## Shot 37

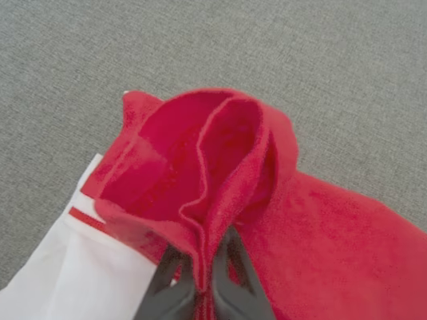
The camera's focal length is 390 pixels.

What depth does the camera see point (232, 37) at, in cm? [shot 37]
23.7 centimeters

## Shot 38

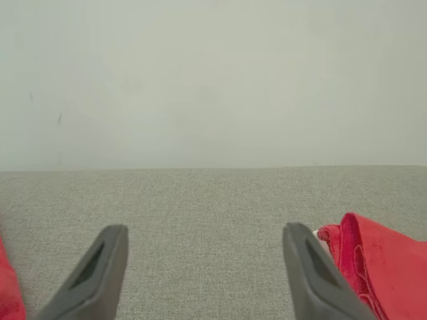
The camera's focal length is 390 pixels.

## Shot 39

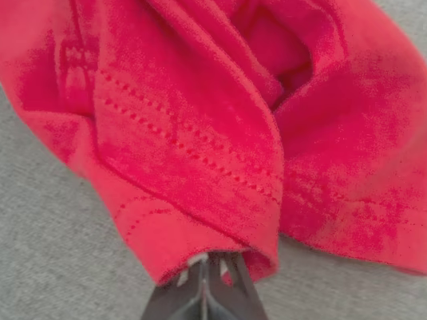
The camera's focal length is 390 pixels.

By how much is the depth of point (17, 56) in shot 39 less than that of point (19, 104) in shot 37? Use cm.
8.8 centimeters

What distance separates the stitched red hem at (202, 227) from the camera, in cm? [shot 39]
9.0 centimeters

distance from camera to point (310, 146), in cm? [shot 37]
20.8 centimeters

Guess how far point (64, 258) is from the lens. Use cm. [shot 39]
12.4 centimeters

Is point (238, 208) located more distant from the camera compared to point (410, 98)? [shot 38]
no

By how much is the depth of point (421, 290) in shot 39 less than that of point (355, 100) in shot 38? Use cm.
44.4 centimeters

